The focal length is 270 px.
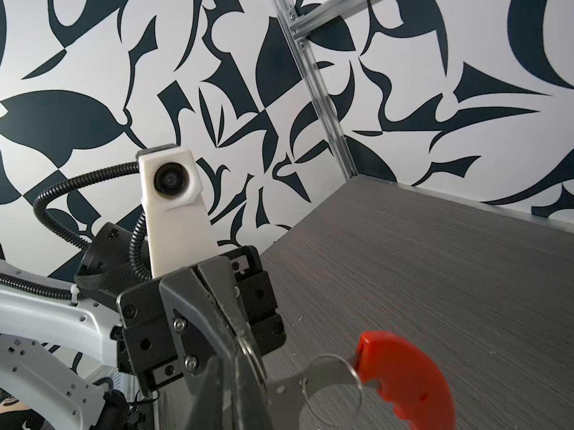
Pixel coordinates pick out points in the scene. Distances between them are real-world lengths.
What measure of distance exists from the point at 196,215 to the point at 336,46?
2.028 feet

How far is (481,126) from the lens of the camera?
1.762 ft

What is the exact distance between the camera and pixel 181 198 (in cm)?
15.8

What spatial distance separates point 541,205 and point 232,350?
0.612m

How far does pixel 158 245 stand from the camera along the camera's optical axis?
0.170 m

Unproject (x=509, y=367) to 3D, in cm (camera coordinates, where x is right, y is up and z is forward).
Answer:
(25.6, -16.9, 39.3)

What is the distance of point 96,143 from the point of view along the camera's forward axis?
54.6 cm

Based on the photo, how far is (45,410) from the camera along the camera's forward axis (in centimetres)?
33.1

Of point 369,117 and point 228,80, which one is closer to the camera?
point 228,80

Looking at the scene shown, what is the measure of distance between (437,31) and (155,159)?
51.9 centimetres

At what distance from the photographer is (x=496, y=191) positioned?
59.0 cm

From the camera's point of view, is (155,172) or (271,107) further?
(271,107)

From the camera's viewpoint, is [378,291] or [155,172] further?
[378,291]

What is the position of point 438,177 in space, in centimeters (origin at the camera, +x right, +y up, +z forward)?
(31.3, 7.7, 67.0)

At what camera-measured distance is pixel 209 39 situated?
2.015ft

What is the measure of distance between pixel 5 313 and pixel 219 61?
0.621m

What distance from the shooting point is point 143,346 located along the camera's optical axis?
6.00 inches

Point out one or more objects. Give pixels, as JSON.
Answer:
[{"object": "red-orange segment", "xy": [405, 388]}]
